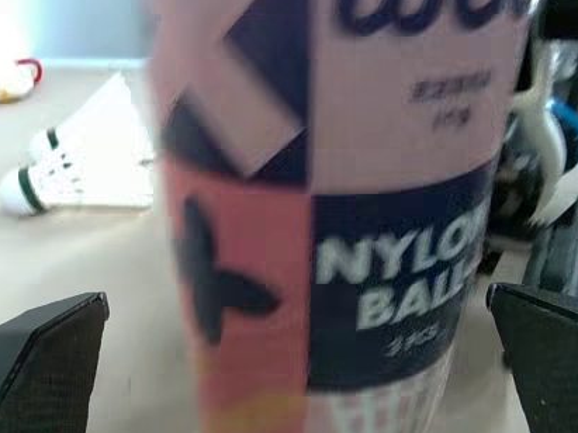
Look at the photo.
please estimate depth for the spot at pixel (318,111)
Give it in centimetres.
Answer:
7 centimetres
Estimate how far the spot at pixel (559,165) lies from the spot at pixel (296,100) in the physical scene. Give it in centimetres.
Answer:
17 centimetres
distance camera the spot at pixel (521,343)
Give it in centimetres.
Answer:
9 centimetres
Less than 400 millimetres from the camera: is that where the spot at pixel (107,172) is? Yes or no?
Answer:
yes
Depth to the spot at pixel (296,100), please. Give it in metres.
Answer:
0.07 metres
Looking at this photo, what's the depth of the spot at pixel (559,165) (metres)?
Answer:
0.21 metres
